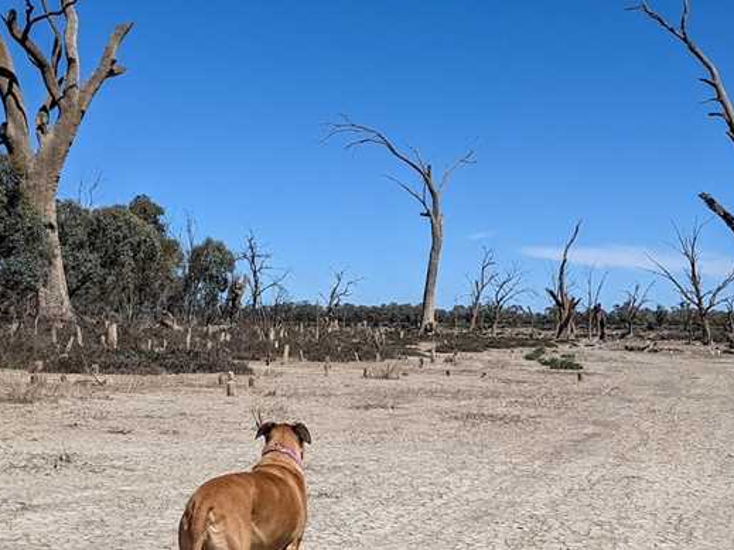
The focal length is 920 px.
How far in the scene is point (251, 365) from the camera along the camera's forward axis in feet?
82.5

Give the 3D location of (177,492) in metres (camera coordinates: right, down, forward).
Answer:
(-1.68, 1.93, 8.13)

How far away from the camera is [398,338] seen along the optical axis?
149 feet

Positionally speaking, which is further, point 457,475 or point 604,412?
point 604,412

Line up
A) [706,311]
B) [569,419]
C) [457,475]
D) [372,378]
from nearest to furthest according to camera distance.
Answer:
[457,475]
[569,419]
[372,378]
[706,311]

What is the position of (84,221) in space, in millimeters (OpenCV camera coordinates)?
(-13773, -2610, 44975)

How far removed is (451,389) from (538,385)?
303 centimetres

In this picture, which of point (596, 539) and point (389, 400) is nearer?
point (596, 539)

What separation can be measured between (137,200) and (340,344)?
3424cm

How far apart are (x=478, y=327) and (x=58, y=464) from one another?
68.4 m

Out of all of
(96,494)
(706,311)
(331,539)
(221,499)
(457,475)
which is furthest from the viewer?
(706,311)

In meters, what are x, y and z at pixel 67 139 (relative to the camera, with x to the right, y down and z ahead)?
(-11.49, -5.20, 35.44)

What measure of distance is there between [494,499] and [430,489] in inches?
26.4

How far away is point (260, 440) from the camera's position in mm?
11946

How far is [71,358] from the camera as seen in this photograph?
21.4 metres

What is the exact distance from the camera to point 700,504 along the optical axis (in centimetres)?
833

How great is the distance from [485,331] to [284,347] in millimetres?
42863

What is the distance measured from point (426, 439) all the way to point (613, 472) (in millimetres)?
3030

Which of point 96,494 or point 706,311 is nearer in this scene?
point 96,494

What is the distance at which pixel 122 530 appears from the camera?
22.0 feet

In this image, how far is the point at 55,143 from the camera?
35.1 meters

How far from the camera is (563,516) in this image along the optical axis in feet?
25.2

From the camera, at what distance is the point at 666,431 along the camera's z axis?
44.9 ft
